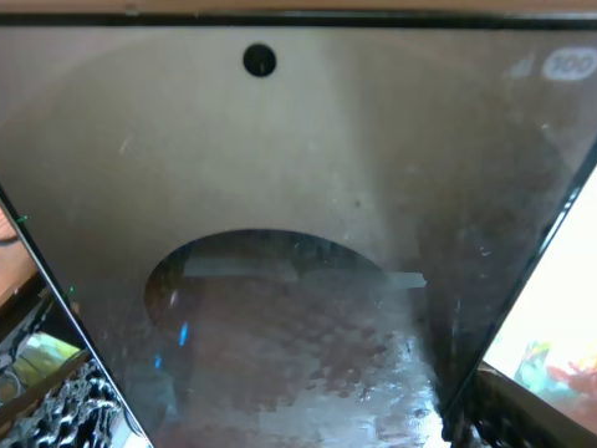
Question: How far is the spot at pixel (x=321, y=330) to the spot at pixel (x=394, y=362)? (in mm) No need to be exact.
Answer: about 17 millimeters

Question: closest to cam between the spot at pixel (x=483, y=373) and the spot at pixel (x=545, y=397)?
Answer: the spot at pixel (x=483, y=373)

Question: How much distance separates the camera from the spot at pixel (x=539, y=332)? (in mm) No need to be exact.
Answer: about 1200 millimeters

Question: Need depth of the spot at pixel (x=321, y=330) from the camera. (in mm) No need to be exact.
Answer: about 77 millimeters

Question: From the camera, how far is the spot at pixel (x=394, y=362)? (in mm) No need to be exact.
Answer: about 81 millimeters

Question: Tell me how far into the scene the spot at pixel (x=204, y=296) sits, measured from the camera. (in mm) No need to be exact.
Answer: about 71 millimeters

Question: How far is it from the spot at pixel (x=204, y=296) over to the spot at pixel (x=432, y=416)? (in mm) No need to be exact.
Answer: about 58 millimeters

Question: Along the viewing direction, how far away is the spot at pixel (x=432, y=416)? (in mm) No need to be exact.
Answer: about 90 millimeters

